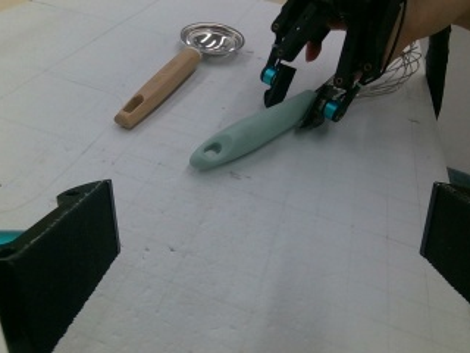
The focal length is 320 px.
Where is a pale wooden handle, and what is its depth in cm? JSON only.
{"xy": [178, 69], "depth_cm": 29.8}
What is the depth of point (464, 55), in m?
1.971
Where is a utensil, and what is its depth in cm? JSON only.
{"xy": [210, 38], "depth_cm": 36.1}
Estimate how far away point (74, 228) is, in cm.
7.5
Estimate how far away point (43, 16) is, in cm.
37.9
